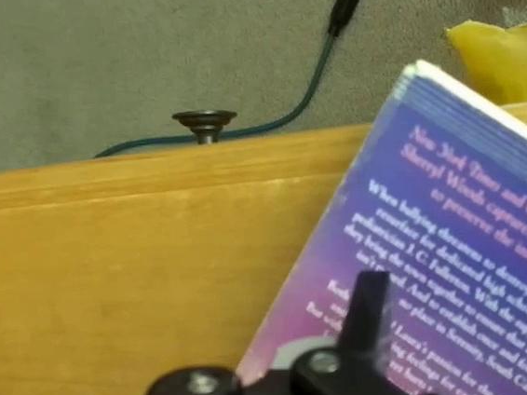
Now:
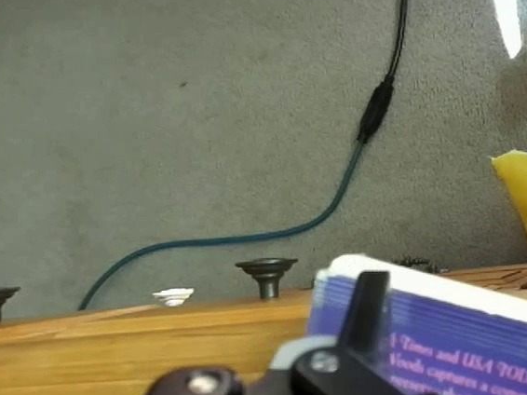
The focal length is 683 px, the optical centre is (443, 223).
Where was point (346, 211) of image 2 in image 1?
[318, 107]
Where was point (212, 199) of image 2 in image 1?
[183, 95]
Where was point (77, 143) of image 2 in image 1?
[42, 37]
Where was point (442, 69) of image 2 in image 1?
out of view
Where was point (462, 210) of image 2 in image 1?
hidden
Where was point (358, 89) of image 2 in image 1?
out of view
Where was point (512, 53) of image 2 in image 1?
out of view
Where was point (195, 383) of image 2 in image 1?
on the gripper
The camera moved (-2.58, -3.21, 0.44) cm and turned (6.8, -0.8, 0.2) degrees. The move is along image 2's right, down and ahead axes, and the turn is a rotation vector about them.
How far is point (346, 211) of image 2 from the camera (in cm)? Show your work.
In image 1: (318, 107)
Lens distortion: small
Without the rotation = (318, 107) rotated by (-6.8, 0.8, -0.2) degrees = (329, 190)
Shift in y = 190 - 211 = -21 px
Pixels from centre = 190 - 223 = -33 px
Depth = (focal length * move down - pixels from centre * move ahead) / shift = (683 * (-3.21) - (-33) * 0.44) / (-21) = (-2192.43 - (-14.52)) / (-21) = -2177.91 / (-21) = 103.7 cm
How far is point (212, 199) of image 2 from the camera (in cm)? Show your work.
In image 1: (183, 95)
Lens distortion: small
Without the rotation = (183, 95) rotated by (-6.8, 0.8, -0.2) degrees = (197, 179)
Shift in y = 179 - 199 = -20 px
Pixels from centre = 179 - 223 = -44 px
Depth = (focal length * move down - pixels from centre * move ahead) / shift = (683 * (-3.21) - (-44) * 0.44) / (-20) = (-2192.43 - (-19.36)) / (-20) = -2173.07 / (-20) = 108.7 cm
